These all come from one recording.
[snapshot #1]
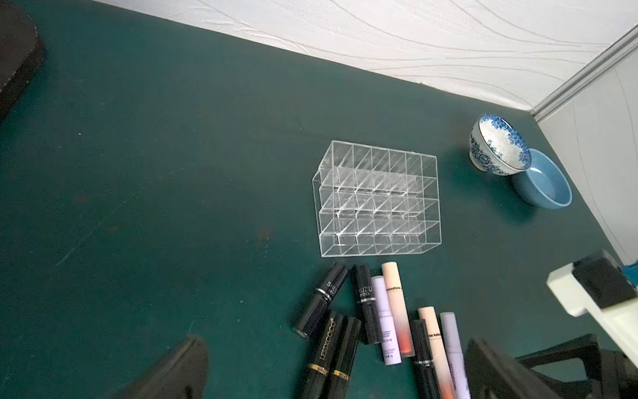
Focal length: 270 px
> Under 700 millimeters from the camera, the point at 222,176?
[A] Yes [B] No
A
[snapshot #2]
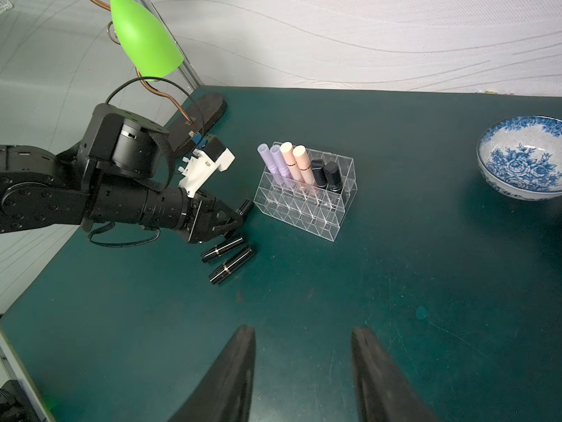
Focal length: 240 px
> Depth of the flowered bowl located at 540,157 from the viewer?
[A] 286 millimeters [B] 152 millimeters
A
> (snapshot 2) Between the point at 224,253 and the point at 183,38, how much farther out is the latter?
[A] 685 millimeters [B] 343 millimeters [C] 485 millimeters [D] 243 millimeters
D
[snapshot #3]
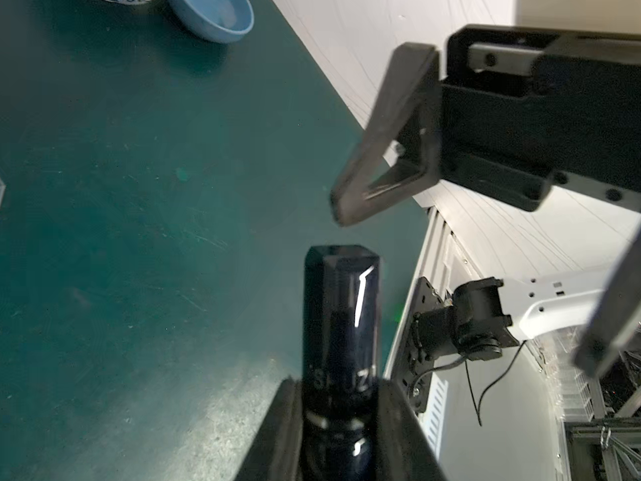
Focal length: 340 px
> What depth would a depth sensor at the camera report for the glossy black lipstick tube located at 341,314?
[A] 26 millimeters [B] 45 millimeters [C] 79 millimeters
C
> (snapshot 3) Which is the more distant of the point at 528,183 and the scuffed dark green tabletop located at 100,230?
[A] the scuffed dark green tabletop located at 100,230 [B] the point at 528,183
A
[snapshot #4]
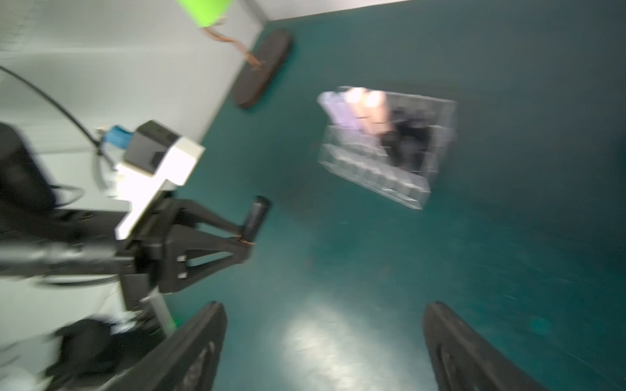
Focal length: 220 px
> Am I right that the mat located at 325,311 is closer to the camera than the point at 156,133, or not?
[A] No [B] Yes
A
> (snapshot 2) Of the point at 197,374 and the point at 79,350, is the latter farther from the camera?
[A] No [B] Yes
B
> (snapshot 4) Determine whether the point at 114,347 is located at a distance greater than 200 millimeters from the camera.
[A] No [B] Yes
B
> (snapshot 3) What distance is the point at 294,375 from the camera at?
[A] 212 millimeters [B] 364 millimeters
B
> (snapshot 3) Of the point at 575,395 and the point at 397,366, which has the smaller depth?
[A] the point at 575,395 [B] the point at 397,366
B
